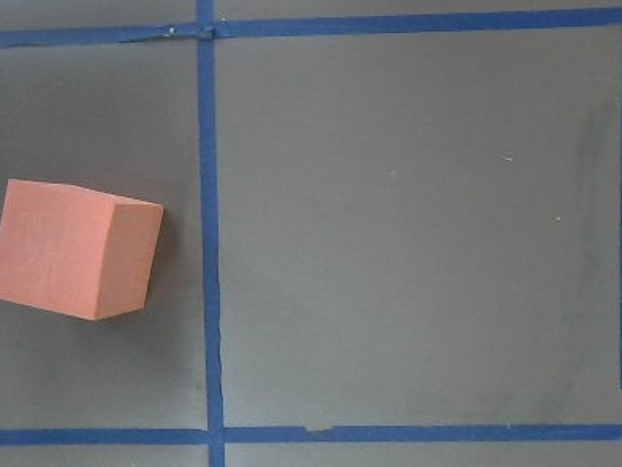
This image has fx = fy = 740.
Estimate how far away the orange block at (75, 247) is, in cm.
37.6
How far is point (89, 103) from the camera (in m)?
0.43
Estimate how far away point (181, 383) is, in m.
0.44
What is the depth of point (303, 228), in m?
0.43
